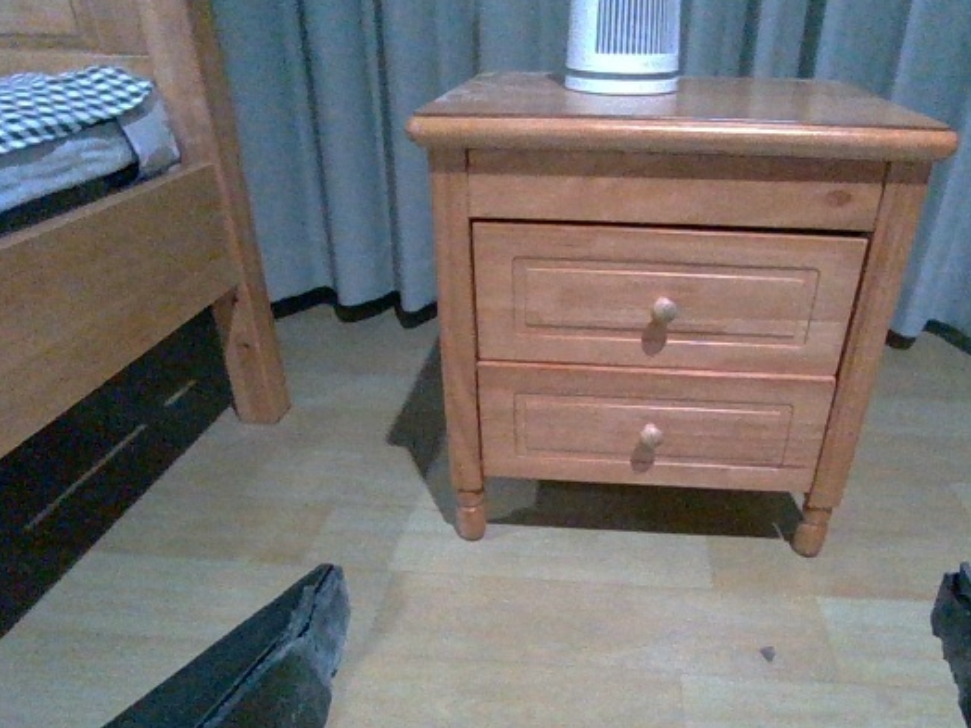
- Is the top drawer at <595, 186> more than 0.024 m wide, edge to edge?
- yep
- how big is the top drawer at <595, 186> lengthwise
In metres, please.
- about 0.366 m
